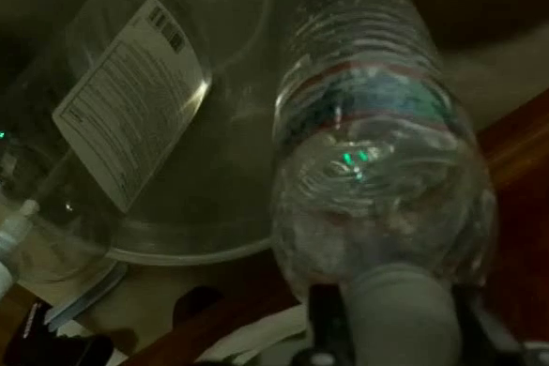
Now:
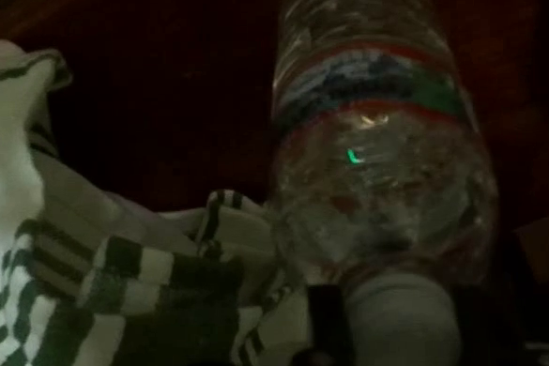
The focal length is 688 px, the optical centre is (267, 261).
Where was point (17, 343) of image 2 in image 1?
out of view
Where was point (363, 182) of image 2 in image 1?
moved
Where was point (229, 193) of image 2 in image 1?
hidden
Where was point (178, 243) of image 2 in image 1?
out of view
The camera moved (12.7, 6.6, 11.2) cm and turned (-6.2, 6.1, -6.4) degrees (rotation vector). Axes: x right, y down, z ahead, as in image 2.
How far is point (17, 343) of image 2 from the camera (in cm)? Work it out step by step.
Same point in image 1: out of view, so can't triangulate
Depth ≈ 24.4 cm
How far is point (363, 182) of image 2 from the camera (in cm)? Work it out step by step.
Same point in image 1: it moved, so can't triangulate
Depth ≈ 18.5 cm
